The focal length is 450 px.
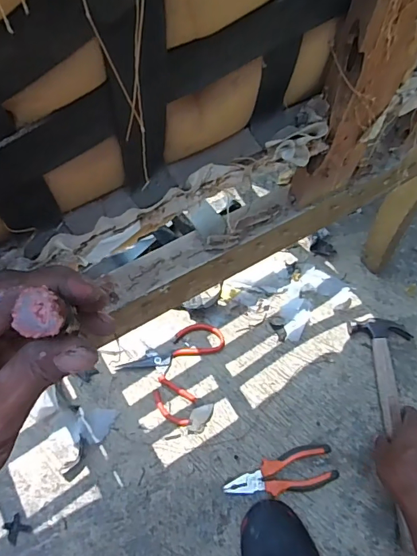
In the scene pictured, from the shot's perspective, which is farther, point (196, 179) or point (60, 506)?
point (60, 506)

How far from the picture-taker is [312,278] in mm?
758

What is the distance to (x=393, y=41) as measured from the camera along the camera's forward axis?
0.862 ft

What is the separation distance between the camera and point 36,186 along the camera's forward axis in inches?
9.20

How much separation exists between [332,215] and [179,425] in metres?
0.383

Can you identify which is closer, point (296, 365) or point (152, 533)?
point (152, 533)

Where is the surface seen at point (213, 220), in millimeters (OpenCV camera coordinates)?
(5, -53, 405)

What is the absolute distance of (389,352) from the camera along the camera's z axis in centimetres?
69.9

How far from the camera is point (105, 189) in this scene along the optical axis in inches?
10.73

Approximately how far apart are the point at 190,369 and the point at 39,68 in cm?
56.9

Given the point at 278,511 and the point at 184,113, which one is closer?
the point at 184,113

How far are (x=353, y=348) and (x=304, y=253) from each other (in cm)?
18.2

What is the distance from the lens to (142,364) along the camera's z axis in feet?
2.282

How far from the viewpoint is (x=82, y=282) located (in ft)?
0.728

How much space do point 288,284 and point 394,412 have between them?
0.827ft

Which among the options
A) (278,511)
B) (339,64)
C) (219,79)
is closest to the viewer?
(219,79)

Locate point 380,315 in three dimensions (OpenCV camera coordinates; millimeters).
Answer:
(288, 62, 748)

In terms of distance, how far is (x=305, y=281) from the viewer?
75.5cm

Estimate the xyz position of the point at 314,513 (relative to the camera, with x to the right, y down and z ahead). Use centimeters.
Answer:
(14.6, 32.5, 62.0)

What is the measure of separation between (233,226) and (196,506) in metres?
0.425

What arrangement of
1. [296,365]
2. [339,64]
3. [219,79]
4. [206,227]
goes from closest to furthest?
1. [219,79]
2. [339,64]
3. [206,227]
4. [296,365]

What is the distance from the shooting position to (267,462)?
628 mm

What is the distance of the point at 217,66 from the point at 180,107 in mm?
30
